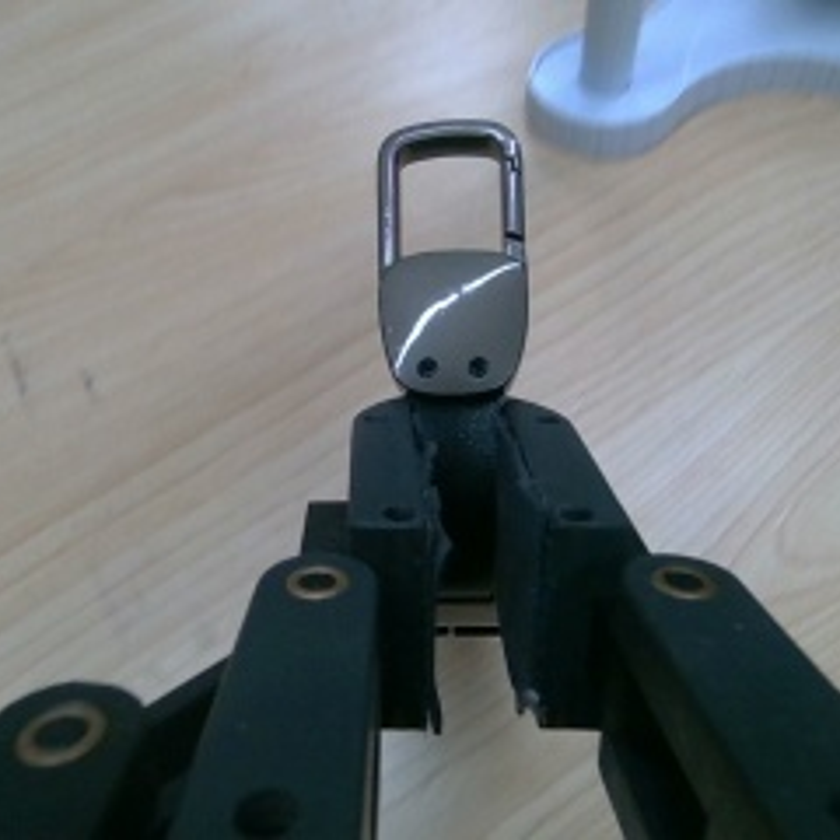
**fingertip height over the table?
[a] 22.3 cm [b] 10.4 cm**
b

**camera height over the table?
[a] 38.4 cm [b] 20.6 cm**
b

